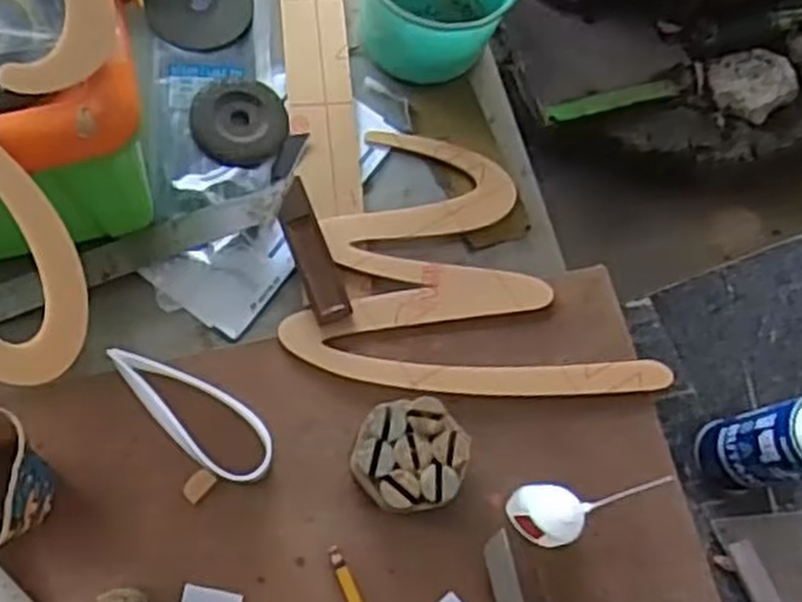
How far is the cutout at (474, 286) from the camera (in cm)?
64.6
